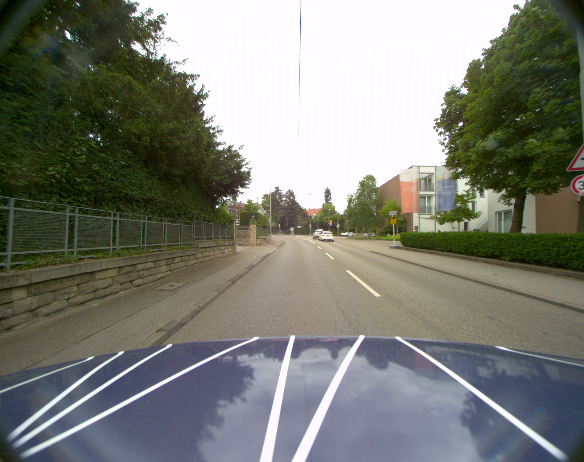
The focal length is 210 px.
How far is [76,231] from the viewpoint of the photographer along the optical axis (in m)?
3.96

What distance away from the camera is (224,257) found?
11.1m

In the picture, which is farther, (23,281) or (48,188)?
(48,188)

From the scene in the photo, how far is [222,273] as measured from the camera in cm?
771

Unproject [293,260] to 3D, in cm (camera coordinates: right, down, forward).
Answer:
(2, 150, 1147)

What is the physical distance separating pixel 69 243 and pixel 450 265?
12.8m

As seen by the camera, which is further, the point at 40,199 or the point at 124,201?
the point at 124,201

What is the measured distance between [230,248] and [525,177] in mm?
14473

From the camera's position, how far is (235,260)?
35.3ft

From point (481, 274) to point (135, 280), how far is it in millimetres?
11058

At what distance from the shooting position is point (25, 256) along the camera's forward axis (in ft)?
10.8

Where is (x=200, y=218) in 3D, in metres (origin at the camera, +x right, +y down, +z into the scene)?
(-3.79, -0.62, 8.41)

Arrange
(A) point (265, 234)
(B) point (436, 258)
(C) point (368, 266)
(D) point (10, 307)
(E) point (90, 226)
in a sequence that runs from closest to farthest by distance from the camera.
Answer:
(D) point (10, 307)
(E) point (90, 226)
(C) point (368, 266)
(B) point (436, 258)
(A) point (265, 234)

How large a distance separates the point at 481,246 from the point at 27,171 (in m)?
14.7

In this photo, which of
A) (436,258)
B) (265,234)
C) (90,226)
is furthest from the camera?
(265,234)

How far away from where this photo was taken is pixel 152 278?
5.64 meters

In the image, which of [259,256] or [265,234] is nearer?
[259,256]

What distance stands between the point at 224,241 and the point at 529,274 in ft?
42.1

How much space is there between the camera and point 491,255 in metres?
9.24

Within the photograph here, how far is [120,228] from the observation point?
16.1 ft

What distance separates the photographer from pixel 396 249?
1678 centimetres

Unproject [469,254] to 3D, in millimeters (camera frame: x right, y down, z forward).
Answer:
(9093, 1110, 10580)

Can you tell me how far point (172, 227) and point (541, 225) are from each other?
2443 cm
